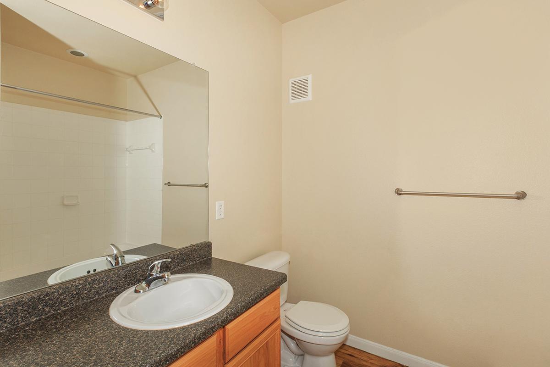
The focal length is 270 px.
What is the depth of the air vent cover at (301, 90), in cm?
222.1
